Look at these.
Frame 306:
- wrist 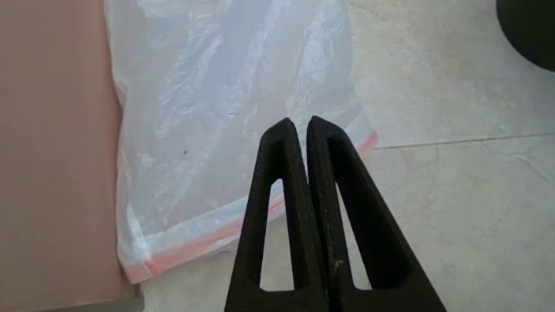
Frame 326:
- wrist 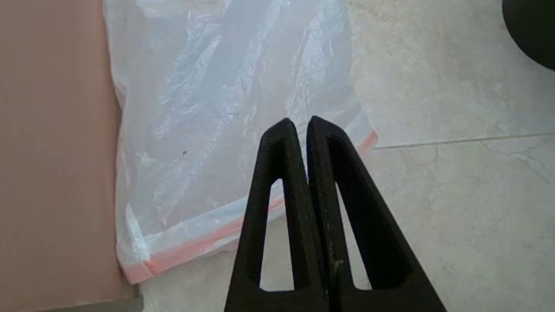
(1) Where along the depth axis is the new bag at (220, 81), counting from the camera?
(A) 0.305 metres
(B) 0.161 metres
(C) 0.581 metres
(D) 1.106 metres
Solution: C
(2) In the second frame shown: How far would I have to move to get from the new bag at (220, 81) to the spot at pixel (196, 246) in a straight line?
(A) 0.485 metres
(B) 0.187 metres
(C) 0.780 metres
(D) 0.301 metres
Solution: B
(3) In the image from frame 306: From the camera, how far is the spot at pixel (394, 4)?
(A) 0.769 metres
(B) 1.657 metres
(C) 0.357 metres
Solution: A
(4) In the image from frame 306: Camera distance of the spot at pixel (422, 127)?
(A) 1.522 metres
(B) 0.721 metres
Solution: B
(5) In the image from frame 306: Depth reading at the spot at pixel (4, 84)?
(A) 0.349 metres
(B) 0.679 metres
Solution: A
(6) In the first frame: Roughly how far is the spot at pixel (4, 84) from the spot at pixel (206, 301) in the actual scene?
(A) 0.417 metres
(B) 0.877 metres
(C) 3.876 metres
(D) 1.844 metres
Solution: A
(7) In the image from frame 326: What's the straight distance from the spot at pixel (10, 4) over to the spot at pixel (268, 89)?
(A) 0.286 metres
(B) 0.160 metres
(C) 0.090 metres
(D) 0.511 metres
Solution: A
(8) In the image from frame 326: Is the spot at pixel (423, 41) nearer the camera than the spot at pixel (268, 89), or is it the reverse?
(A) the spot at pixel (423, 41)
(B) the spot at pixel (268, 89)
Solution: B
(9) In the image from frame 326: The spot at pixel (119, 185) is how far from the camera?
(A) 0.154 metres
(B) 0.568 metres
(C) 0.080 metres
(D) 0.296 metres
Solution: B
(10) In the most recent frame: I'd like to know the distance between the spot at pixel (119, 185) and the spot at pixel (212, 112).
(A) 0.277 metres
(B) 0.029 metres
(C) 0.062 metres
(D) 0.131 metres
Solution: D
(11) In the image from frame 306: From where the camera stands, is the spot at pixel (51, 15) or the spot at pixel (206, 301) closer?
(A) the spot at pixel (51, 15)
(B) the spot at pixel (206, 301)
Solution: A
